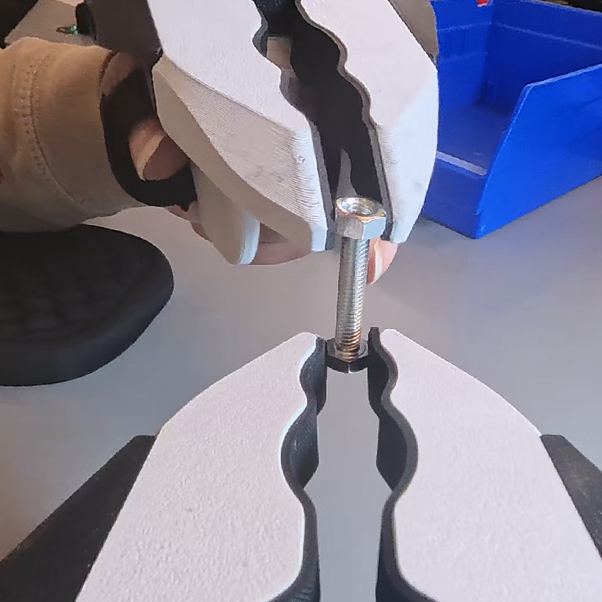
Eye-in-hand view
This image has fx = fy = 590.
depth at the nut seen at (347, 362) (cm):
13
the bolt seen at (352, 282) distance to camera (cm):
12
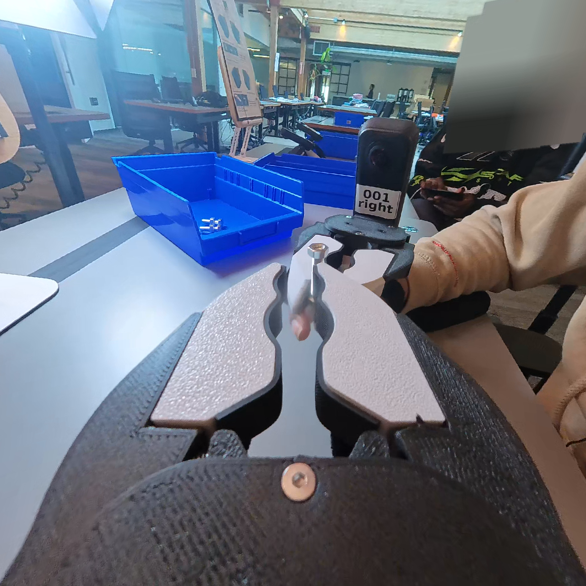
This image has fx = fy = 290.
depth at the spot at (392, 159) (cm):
22
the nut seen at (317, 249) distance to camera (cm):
15
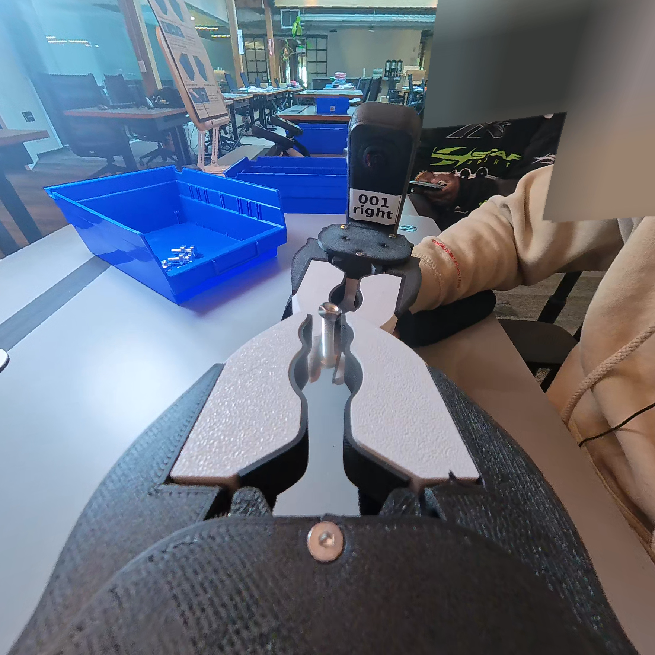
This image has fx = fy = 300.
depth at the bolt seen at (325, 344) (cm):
15
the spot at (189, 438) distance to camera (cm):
7
